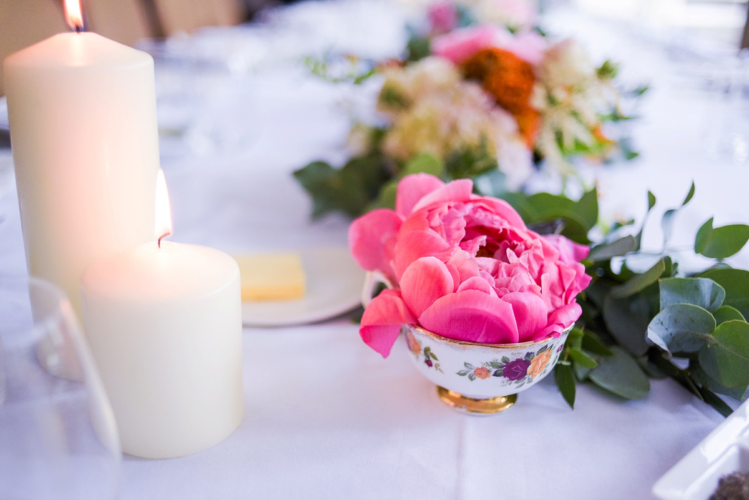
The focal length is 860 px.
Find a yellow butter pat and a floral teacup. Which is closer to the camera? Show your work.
Yellow butter pat: at (271, 276), depth ≈ 57.3 cm
Floral teacup: at (480, 368), depth ≈ 42.4 cm
Depths: 42.4 < 57.3
Answer: floral teacup
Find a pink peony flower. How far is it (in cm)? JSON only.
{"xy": [464, 268], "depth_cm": 41.2}
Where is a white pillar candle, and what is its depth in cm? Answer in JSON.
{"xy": [168, 343], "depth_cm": 39.5}
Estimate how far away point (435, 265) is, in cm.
40.7
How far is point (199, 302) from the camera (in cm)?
39.5
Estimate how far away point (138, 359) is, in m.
0.394
